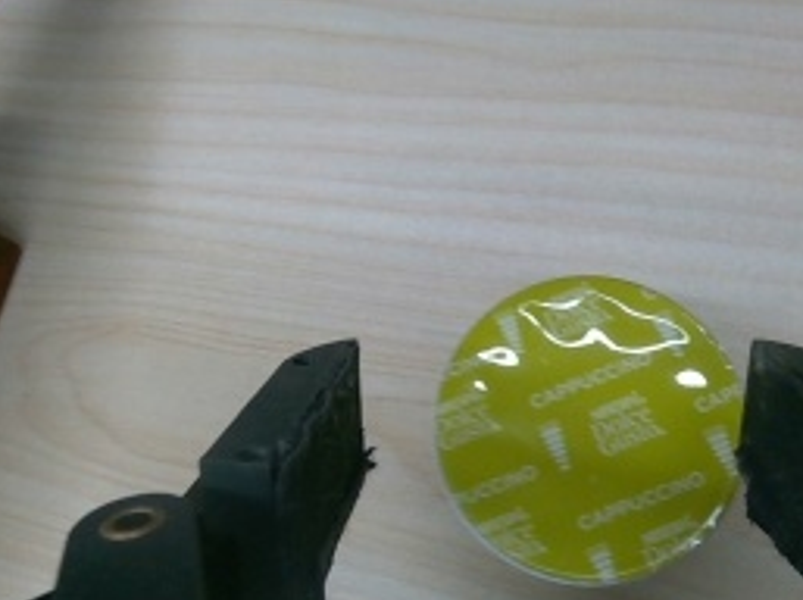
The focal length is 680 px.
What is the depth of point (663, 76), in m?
0.170
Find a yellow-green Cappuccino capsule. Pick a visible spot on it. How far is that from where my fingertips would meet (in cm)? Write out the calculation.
Where the fingertips would meet: pixel (546, 379), depth: about 11.2 cm
Yellow-green Cappuccino capsule: pixel (592, 389), depth: about 11.8 cm
Ahead = object depth - fingertip depth = 11.8 - 11.2 = 0.6 cm
Right of the fingertips: about 0.8 cm
Down from the fingertips: about 0.2 cm
Total distance = sqrt(ahead^2 + right^2 + down^2) = sqrt(0.6^2 + 0.8^2 + 0.2^2) = 1.0 cm
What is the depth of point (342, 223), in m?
0.173
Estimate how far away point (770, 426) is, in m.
0.087
